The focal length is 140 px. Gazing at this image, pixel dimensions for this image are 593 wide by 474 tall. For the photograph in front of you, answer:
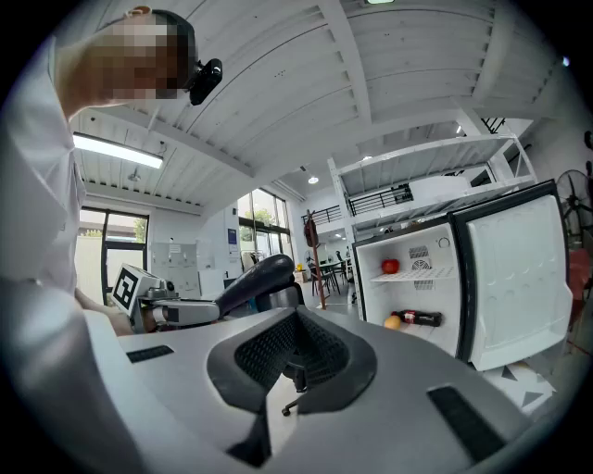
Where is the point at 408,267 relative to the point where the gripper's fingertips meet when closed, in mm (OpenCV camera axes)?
(524, 87, 439)

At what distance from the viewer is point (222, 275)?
321.0 cm

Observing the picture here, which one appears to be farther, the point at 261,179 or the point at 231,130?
the point at 261,179

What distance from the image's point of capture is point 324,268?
3.87 meters

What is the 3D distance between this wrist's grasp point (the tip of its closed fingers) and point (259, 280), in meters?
0.09

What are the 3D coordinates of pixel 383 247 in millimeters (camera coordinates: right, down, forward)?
(446, 55, 659)

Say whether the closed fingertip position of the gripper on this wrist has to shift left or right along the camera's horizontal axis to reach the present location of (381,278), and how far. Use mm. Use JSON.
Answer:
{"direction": "right", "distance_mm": 374}

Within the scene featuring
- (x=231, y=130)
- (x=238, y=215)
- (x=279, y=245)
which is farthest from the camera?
(x=279, y=245)

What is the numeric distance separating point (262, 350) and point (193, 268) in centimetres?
309.7

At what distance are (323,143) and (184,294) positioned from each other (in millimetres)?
3436

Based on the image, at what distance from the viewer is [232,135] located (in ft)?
4.85

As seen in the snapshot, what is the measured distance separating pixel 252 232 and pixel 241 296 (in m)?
4.71

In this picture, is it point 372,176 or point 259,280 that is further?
point 372,176

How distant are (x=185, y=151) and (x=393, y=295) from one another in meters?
2.69

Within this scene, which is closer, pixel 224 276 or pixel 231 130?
pixel 231 130

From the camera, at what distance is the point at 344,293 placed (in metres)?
3.19

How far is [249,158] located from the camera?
6.442 feet

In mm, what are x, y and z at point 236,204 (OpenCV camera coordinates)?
(-1866, -1020, 4083)

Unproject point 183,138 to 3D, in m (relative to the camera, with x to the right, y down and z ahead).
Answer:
(-1.332, -1.164, 1.175)

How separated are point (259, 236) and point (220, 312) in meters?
4.95

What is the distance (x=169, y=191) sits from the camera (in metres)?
2.14

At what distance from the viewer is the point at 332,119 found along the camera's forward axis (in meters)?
1.46

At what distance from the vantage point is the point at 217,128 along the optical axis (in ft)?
4.29

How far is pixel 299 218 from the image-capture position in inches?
264.81

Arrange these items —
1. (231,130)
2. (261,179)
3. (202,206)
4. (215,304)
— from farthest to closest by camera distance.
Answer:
(202,206) > (261,179) > (231,130) > (215,304)

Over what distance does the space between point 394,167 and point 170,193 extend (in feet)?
12.00

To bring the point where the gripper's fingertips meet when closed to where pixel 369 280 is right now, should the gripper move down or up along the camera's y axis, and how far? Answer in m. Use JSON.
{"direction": "down", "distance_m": 0.141}
